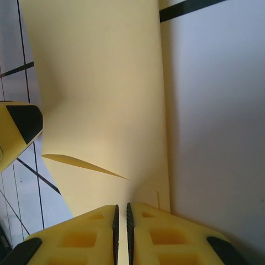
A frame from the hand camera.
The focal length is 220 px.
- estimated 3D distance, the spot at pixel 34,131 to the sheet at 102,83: 3 inches.
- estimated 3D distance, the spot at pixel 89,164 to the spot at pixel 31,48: 4 inches.
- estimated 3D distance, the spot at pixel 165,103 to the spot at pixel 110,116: 1 inch.
